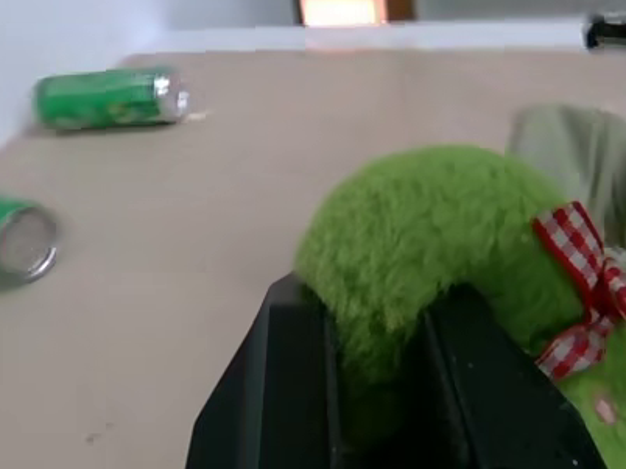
I'd like the distance from the camera to the surface at 343,265. 3.1 in
in the picture how much farther away the surface at 67,289 is than the green plush keychain at 446,209 12.8 in
Compute the depth of the surface at 366,217 in camera coordinates. 3.3 in
How far back from the lens is the surface at 472,385? 2.5 in
Measure the straight-line distance from the surface at 472,385 to the green plush keychain at 446,209. 1.1 in
Which one is more distant from the lens: the surface at 400,225 or the surface at 130,63? the surface at 130,63
How far do you reckon the surface at 130,63 is from the surface at 400,225? 29.2 in
how far between the surface at 534,334 and the surface at 366,217 1.2 in
